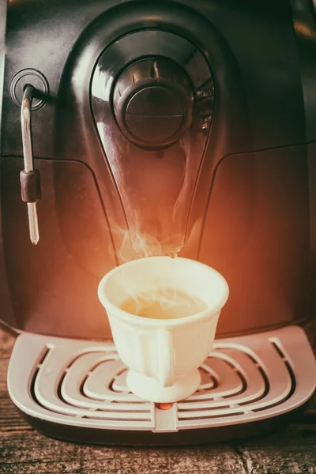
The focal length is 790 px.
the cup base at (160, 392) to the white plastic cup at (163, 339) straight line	6.1 cm
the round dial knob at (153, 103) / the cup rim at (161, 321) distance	14.2 cm
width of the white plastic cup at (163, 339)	7.2 cm
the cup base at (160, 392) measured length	5.0 cm
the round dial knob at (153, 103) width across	5.8 cm
